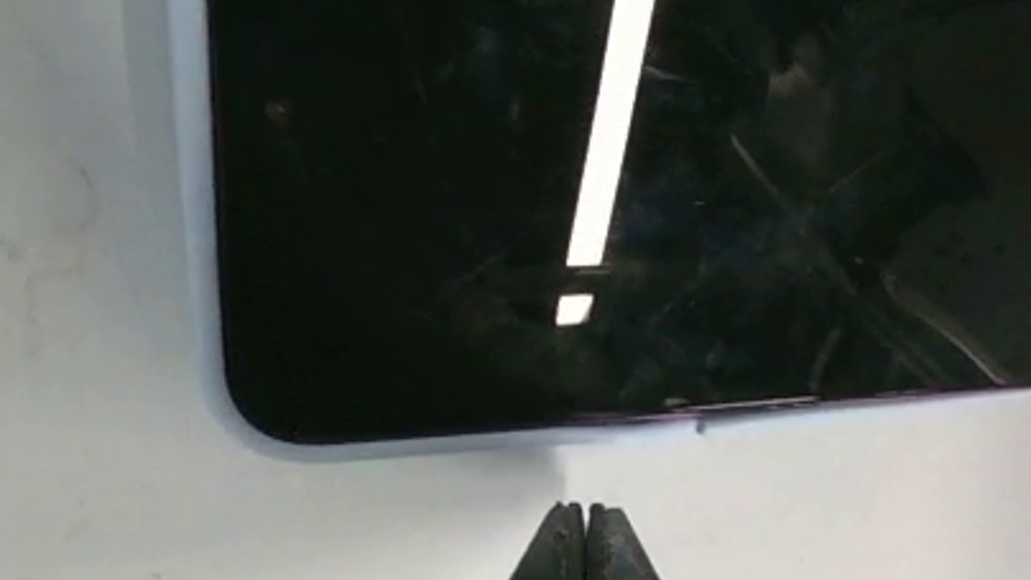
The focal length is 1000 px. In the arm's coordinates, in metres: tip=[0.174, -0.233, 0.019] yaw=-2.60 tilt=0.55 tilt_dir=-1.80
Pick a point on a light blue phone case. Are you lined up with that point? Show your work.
Light blue phone case: at (200, 180)
Where the gripper would land: (554, 491)
Offset right in the picture ≈ -0.043 m
Offset up in the picture ≈ 0.058 m
Picture right, in the arm's axes = (cos(yaw), sin(yaw)) = (cos(-2.60), sin(-2.60)) = (-0.857, -0.516)
Picture up, in the arm's axes = (-sin(yaw), cos(yaw)) = (0.516, -0.857)
Move = offset right × picture right + offset up × picture up = -0.043 × (-0.857, -0.516) + 0.058 × (0.516, -0.857) = (0.067, -0.028) m
Target = tip + move = (0.174, -0.233) + (0.067, -0.028) = (0.241, -0.261) m
Distance to move = √(0.067² + (-0.028)²) = 0.073 m
Lined up (within 0.02 m)? 0.073 ≥ 0.02, so no
